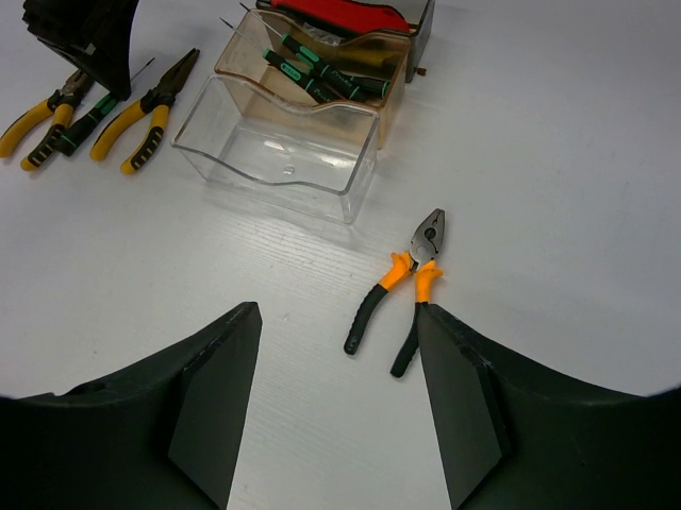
(1) In a 180-degree rotated copy of this photo, is the gripper to the left of the pliers located at column 417, row 262?
Solution: no
(2) Suppose the green-black screwdriver located at column 86, row 124 gets nudged to the right in the picture; would it end up more centred?
Solution: yes
(3) Would pushing the pliers located at column 417, row 262 to the right, as seen from the camera, move it toward the green-black screwdriver located at column 86, row 124?
Solution: no
